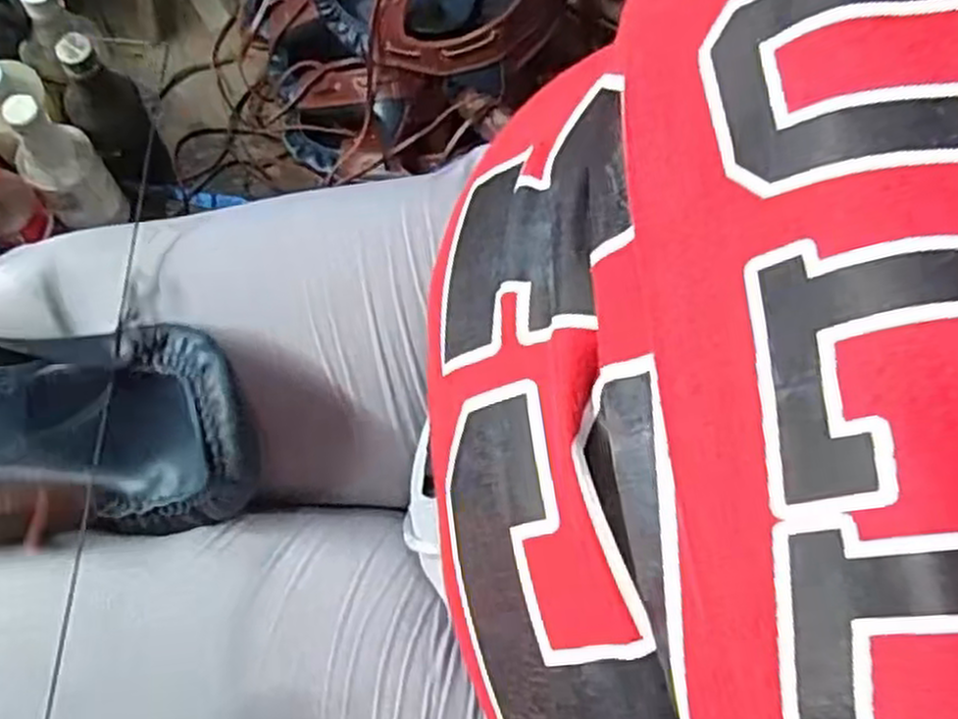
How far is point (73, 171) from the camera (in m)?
0.678
